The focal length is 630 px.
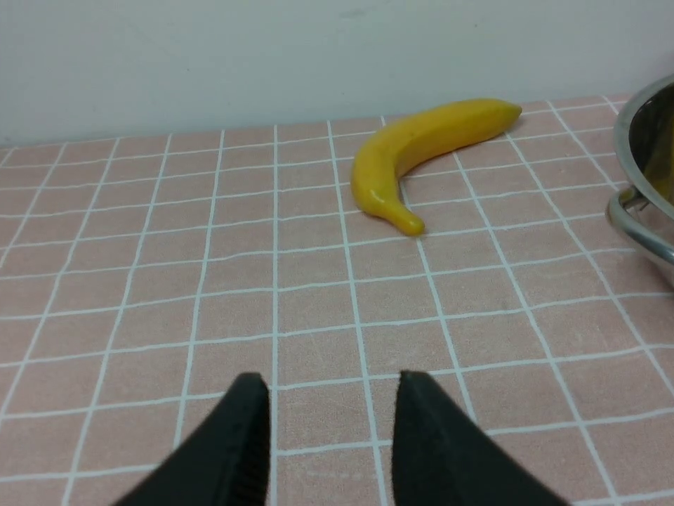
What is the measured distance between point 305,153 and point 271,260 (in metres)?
0.141

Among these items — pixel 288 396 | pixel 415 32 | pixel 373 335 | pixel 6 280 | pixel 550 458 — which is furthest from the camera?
pixel 415 32

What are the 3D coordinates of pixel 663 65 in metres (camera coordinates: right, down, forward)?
(0.279, -0.160, 0.556)

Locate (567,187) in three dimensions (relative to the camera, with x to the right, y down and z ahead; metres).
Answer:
(0.161, -0.045, 0.449)

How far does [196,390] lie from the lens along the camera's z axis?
1.066 ft

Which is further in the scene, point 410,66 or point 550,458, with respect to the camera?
point 410,66

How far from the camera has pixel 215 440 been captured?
0.289 ft

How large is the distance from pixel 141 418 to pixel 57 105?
1.190ft

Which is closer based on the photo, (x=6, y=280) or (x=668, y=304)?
(x=668, y=304)

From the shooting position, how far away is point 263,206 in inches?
18.11

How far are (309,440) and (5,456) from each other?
0.146m

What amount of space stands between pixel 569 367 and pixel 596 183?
177mm

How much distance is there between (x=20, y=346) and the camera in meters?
0.361

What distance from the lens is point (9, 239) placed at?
17.73 inches

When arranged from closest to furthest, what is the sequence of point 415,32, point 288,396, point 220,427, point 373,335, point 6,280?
point 220,427 → point 288,396 → point 373,335 → point 6,280 → point 415,32

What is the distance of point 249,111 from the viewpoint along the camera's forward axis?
570 millimetres

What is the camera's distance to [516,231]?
0.414 m

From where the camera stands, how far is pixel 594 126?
0.516 meters

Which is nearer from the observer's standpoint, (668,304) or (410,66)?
(668,304)

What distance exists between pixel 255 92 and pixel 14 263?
0.249 meters

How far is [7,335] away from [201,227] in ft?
0.463

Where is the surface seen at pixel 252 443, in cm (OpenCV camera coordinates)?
(-1.2, 2.8, 9.2)

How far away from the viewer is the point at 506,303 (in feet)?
1.185
